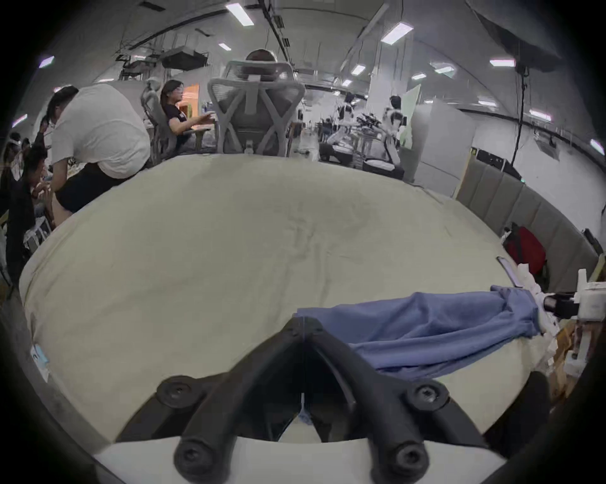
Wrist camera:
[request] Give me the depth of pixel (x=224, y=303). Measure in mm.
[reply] 204 millimeters
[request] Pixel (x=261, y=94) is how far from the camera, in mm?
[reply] 658 millimeters
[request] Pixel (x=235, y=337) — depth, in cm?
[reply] 17.2 centimeters
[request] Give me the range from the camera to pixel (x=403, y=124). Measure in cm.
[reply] 215.1 centimeters
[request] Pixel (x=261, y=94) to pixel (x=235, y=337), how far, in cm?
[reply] 96.1 centimeters
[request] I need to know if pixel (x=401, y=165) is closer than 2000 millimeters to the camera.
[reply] no
